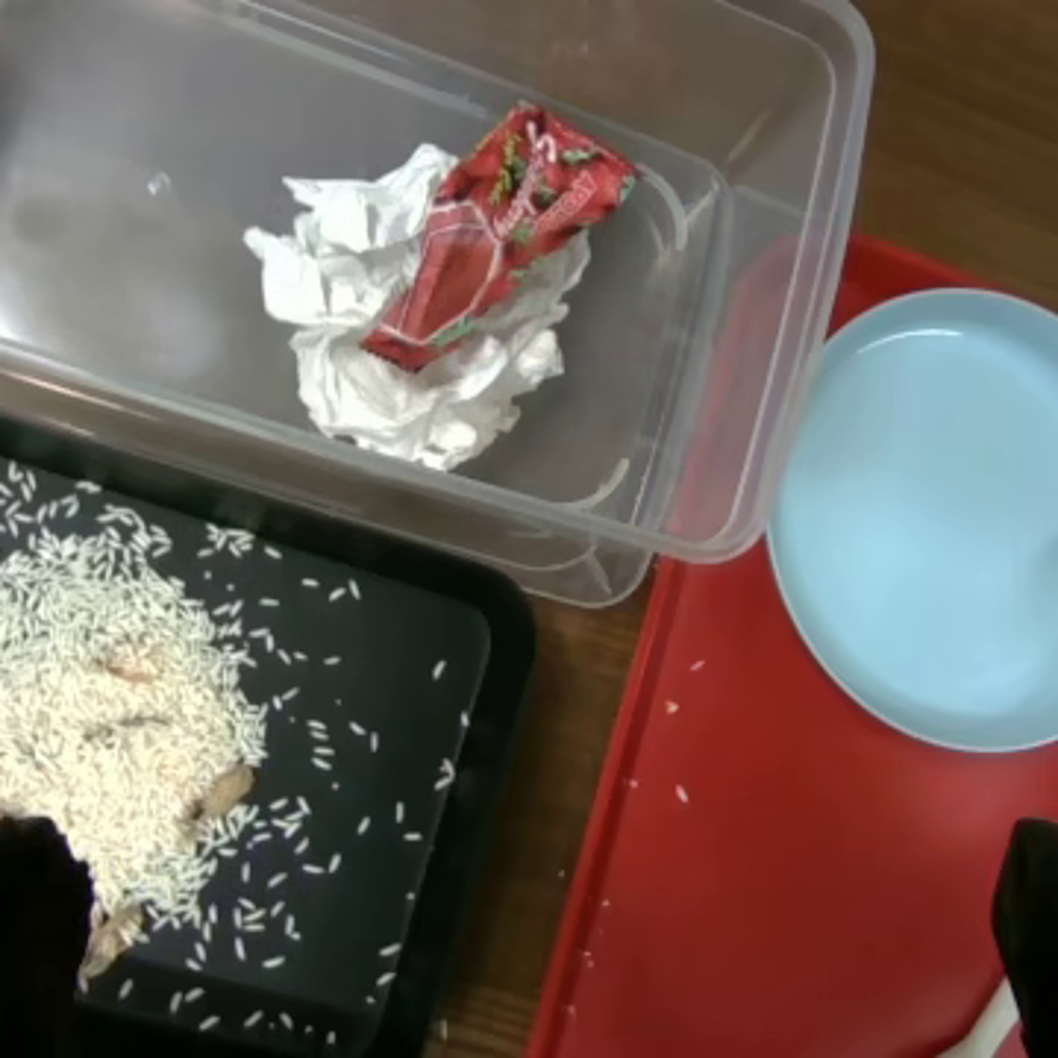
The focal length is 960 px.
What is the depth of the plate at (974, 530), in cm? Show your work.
Physical size ~ 18.5 cm
Opposite edges: (917, 734), (1051, 311)
Size in the image = sqrt((1051 - 917)**2 + (734 - 311)**2) = 444 px
Distance from the camera = focal length * physical size / size in the image = 960 * 18.5 / 444 = 40.0 cm
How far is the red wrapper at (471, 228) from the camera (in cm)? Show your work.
Physical size ~ 4.1 cm
Opposite edges: (437, 192), (518, 277)
Size in the image = sqrt((518 - 437)**2 + (277 - 192)**2) = 117 px
Distance from the camera = focal length * physical size / size in the image = 960 * 4.1 / 117 = 33.6 cm
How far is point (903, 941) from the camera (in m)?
0.368
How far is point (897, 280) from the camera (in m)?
0.398
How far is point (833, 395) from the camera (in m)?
0.388
